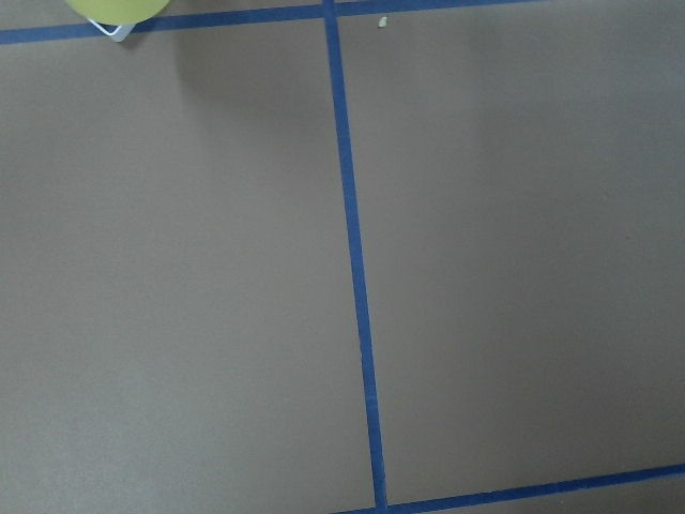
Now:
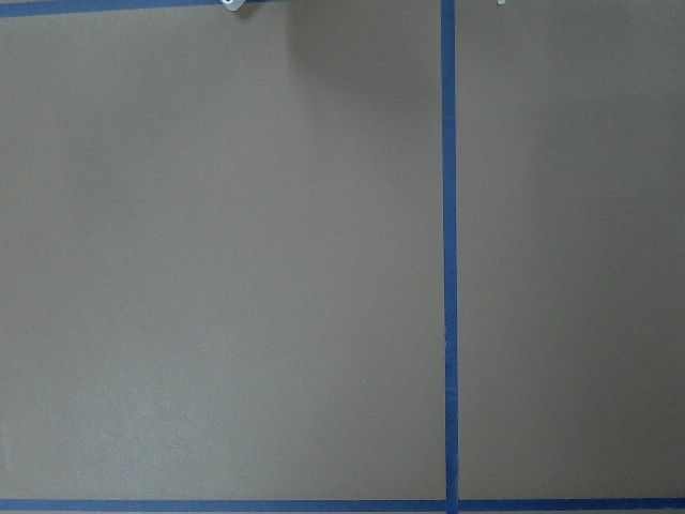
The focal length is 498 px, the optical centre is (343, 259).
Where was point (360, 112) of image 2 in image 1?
[256, 136]
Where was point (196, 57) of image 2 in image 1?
[84, 89]
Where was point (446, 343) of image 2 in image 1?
[361, 353]
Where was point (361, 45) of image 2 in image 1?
[251, 70]
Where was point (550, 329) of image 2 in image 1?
[458, 330]
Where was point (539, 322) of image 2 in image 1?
[447, 325]
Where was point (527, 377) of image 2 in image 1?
[440, 379]
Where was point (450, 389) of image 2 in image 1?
[369, 398]
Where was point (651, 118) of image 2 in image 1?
[531, 125]
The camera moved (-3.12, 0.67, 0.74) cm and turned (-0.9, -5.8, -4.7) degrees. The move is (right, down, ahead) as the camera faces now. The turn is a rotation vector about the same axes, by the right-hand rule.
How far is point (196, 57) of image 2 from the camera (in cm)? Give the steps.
Match in image 1: (84, 89)
Lens distortion: small
Corrected for the turn = (84, 89) rotated by (0.9, 5.8, 4.7) degrees = (158, 70)
Parallax in x = 158 - 196 = -38 px
Pixels from centre = 158 - 343 = -185 px
Depth = (focal length * move right - pixels from centre * move ahead) / parallax = (498 * (-3.12) - (-185) * 0.74) / (-38) = (-1553.76 - (-136.9)) / (-38) = -1416.86 / (-38) = 37.3 cm
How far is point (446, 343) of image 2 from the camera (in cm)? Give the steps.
Match in image 1: (361, 353)
Lens distortion: small
Corrected for the turn = (361, 353) rotated by (0.9, 5.8, 4.7) degrees = (404, 349)
Parallax in x = 404 - 446 = -42 px
Pixels from centre = 404 - 343 = 61 px
Depth = (focal length * move right - pixels from centre * move ahead) / parallax = (498 * (-3.12) - 61 * 0.74) / (-42) = (-1553.76 - 45.14) / (-42) = -1598.9 / (-42) = 38.1 cm
